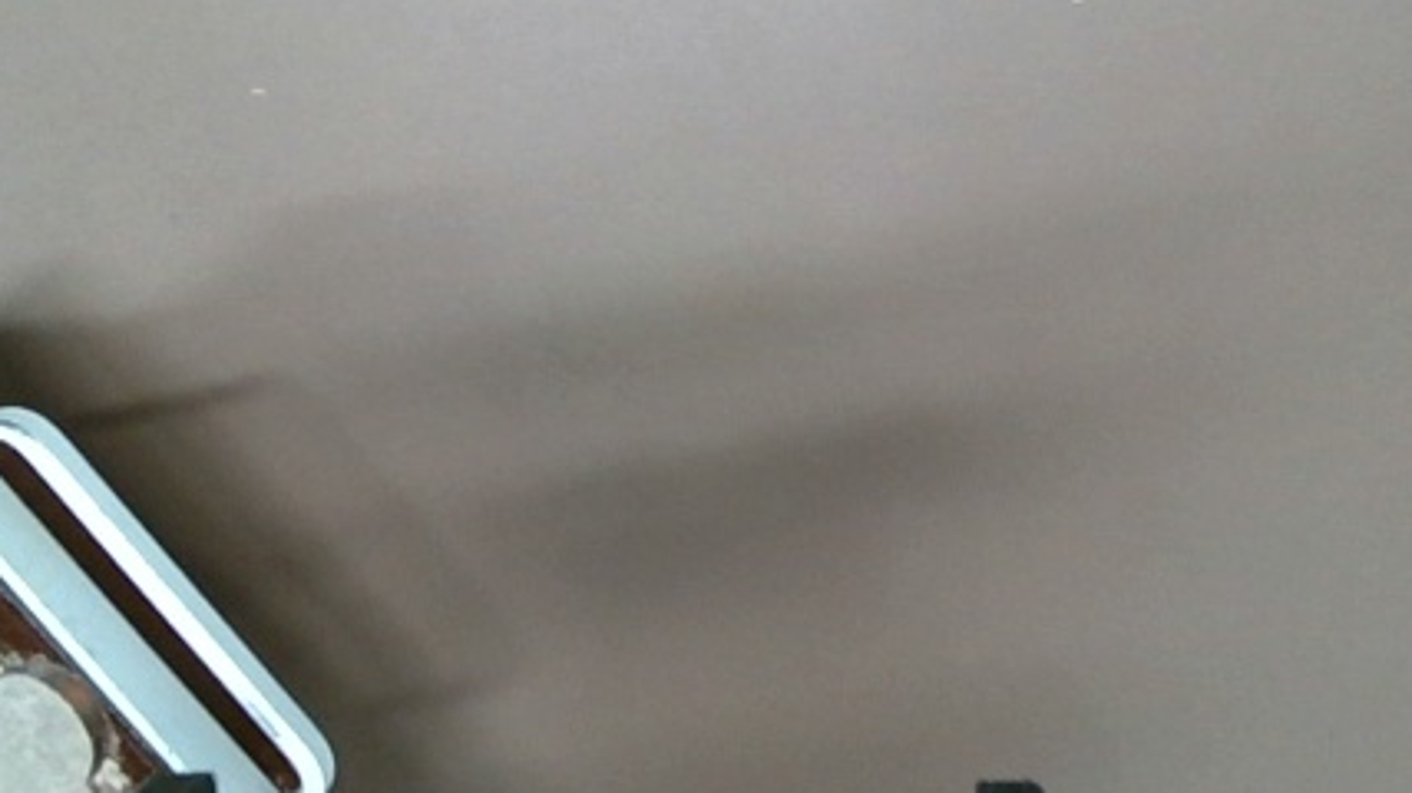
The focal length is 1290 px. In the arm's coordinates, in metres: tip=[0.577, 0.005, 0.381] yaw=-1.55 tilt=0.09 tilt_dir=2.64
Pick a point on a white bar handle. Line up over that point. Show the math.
White bar handle: at (114, 619)
Where the gripper would land: (685, 231)
Gap right in the picture ≈ -0.180 m
Gap up in the picture ≈ -0.099 m
Picture right, in the arm's axes = (cos(yaw), sin(yaw)) = (cos(-1.55), sin(-1.55)) = (0.021, -1.000)
Picture up, in the arm's axes = (-sin(yaw), cos(yaw)) = (1.000, 0.021)
Move = gap right · picture right + gap up · picture up = -0.180 · (0.021, -1.000) + (-0.099) · (1.000, 0.021) = (-0.103, 0.178) m
New position = tip + move = (0.577, 0.005) + (-0.103, 0.178) = (0.474, 0.183) m
Distance to move = √((-0.103)² + 0.178²) = 0.206 m
Lined up before moving (within 0.02 m)? 0.206 ≥ 0.02, so no
